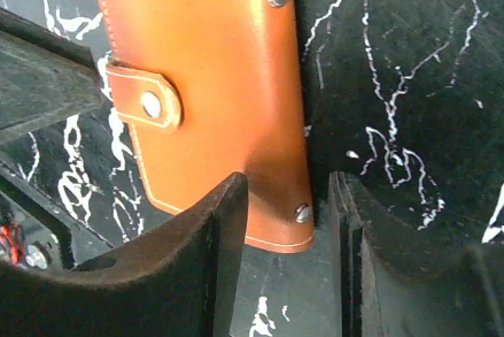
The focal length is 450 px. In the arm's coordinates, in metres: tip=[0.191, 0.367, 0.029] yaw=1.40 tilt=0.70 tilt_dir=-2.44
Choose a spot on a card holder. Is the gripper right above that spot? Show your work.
Card holder: at (200, 15)
Going straight down, the gripper lands at: (287, 179)
Gap right in the picture ≈ -0.026 m
Gap up in the picture ≈ 0.051 m
Picture right, in the arm's axes = (cos(yaw), sin(yaw)) = (cos(1.40), sin(1.40)) = (0.170, 0.985)
Picture up, in the arm's axes = (-sin(yaw), cos(yaw)) = (-0.985, 0.170)
Move = gap right · picture right + gap up · picture up = -0.026 · (0.170, 0.985) + 0.051 · (-0.985, 0.170) = (-0.055, -0.017) m
Goal = tip + move = (0.191, 0.367) + (-0.055, -0.017) = (0.136, 0.350) m
Length of the move = √((-0.055)² + (-0.017)²) = 0.058 m
Lined up (within 0.02 m)? 0.058 ≥ 0.02, so no
